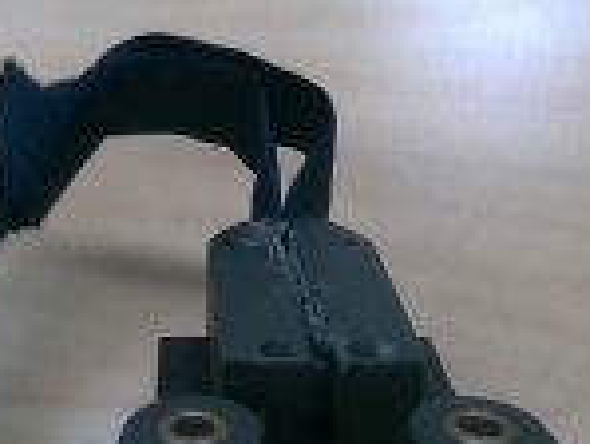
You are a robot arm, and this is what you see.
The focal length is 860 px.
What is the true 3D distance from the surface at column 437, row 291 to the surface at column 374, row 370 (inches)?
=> 2.7 in
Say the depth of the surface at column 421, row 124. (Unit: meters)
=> 0.170 m
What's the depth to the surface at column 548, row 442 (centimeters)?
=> 7.3 cm
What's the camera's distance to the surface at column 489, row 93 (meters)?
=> 0.175 m
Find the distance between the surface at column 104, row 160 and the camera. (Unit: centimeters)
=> 16.4 cm
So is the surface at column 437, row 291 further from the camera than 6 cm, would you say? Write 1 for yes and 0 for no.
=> 1
